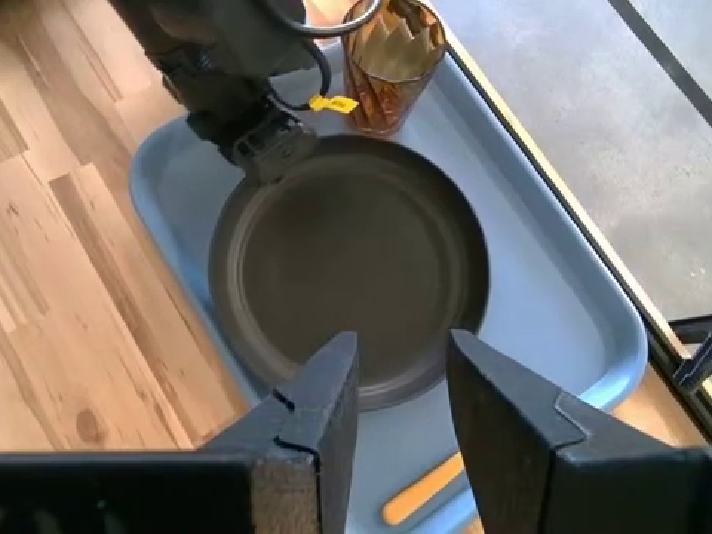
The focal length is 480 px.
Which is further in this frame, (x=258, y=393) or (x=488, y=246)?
(x=488, y=246)

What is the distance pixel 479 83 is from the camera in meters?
0.519

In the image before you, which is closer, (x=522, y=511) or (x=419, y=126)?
(x=522, y=511)

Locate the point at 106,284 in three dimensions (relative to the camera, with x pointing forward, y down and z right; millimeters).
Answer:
(440, 16, -228)

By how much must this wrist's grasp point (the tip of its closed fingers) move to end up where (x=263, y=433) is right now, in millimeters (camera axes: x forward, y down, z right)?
(-48, 2, -24)

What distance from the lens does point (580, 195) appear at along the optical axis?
58.58 inches

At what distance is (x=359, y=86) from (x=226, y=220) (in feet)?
0.551

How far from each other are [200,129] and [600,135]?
5.045 ft

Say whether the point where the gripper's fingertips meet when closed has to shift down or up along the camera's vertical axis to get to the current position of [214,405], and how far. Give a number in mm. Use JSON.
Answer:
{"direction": "down", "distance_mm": 103}

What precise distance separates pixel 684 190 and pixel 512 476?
71.67 inches

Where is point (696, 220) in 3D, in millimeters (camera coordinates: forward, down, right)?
(1511, -150, 1089)

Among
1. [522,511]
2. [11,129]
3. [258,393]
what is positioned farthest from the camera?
[11,129]

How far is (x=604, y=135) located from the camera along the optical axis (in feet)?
5.106

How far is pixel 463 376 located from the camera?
0.091 meters

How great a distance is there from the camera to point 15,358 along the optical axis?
416 millimetres

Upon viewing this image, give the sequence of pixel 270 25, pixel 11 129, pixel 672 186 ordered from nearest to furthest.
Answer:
1. pixel 270 25
2. pixel 11 129
3. pixel 672 186

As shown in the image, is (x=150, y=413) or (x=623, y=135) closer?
(x=150, y=413)

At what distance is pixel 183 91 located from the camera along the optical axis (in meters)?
0.332

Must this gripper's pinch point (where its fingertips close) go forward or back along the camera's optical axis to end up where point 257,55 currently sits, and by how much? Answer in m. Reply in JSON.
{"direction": "forward", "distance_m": 0.161}

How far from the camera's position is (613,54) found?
1.649 m

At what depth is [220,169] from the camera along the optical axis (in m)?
0.474

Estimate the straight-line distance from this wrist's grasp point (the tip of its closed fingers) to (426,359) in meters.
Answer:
0.336

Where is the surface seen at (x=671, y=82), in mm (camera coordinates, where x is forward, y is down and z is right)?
(1645, -643, 1097)

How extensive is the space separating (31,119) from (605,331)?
0.603 m

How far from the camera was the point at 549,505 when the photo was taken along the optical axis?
61mm

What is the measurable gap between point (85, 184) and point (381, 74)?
0.298 meters

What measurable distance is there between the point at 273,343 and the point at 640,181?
1.513 meters
